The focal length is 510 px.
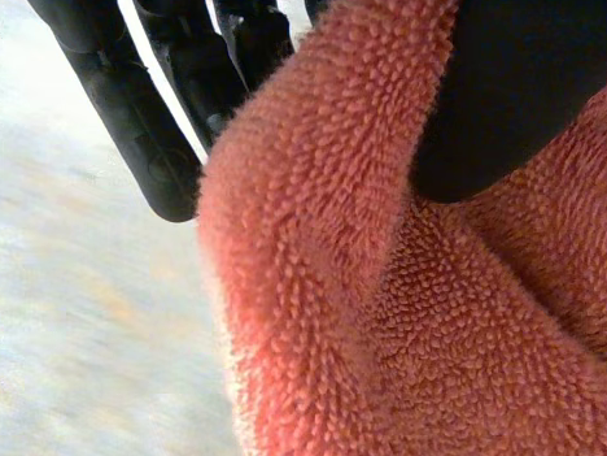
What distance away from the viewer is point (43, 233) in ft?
1.893

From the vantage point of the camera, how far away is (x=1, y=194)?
60.0 cm

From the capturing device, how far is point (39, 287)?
559 mm

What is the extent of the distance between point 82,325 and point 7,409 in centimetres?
11.0

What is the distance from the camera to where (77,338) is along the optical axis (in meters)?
0.537

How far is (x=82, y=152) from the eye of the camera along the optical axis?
59.7 centimetres

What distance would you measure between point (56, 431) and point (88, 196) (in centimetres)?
24.6

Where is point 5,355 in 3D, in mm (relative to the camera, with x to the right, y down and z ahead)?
(-313, 134, 545)

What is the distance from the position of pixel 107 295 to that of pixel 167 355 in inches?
3.75

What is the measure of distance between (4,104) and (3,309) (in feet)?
0.846

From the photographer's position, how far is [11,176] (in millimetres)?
605

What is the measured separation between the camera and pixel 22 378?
535mm

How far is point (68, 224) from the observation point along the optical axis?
57.5cm

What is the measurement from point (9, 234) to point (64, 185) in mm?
81

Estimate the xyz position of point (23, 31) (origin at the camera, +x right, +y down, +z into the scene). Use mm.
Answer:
(-365, -256, 661)

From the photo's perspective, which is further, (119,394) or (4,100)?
(4,100)

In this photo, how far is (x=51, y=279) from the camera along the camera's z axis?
0.559 m

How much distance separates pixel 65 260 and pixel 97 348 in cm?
10.6

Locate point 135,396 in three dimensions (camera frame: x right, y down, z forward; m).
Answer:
(-0.165, 0.166, 0.510)
